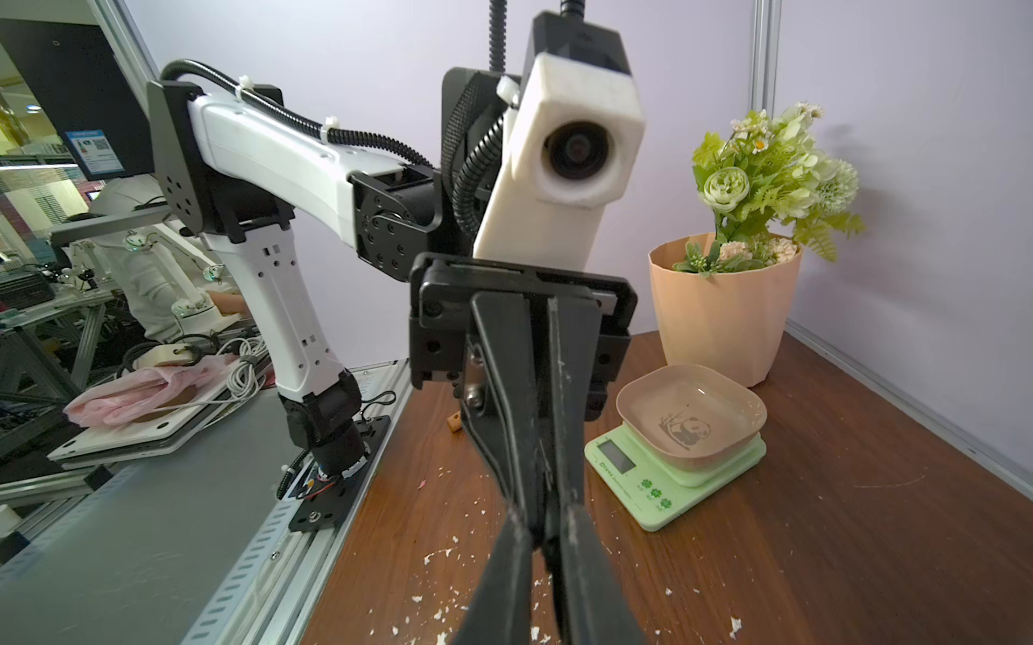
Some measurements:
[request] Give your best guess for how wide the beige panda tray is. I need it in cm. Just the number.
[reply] 13.9
